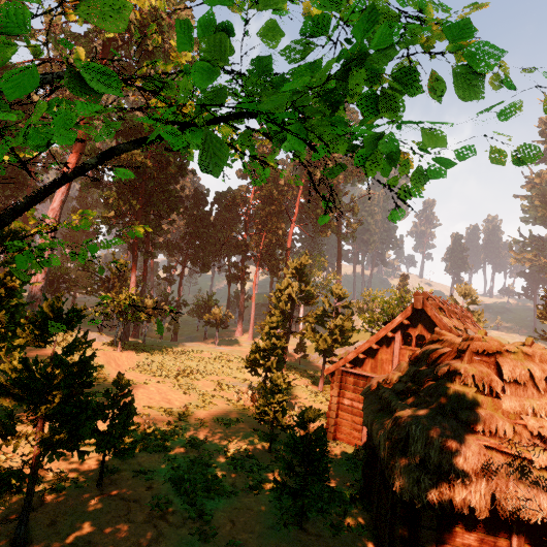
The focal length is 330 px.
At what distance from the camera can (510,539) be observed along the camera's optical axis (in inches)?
268

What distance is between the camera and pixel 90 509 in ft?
32.2

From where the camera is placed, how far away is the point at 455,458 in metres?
6.70

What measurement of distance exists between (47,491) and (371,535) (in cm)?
1021

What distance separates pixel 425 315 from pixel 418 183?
14365mm

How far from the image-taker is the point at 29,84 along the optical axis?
1813 millimetres

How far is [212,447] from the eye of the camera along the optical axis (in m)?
15.2

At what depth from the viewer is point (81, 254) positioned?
252 inches

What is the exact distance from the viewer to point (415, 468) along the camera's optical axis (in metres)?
6.91

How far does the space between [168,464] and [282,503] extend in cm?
472

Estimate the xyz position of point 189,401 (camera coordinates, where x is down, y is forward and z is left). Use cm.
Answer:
(824, 2106, 543)

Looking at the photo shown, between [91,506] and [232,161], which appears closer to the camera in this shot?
[232,161]

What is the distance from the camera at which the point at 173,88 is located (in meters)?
4.94

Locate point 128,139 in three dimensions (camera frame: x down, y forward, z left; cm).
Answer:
(-1577, 3847, 1717)

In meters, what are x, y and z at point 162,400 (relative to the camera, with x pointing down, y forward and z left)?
(7.94, 20.42, 6.95)

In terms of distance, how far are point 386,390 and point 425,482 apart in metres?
3.99

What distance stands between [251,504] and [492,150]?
1251 centimetres

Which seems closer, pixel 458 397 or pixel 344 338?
pixel 458 397

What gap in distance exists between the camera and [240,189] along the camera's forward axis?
186 ft

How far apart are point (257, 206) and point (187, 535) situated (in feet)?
160

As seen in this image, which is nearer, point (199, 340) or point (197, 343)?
point (197, 343)

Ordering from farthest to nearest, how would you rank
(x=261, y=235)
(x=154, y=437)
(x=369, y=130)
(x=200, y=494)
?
(x=261, y=235) > (x=154, y=437) > (x=200, y=494) > (x=369, y=130)

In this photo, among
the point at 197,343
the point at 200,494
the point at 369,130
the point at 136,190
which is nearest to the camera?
the point at 369,130
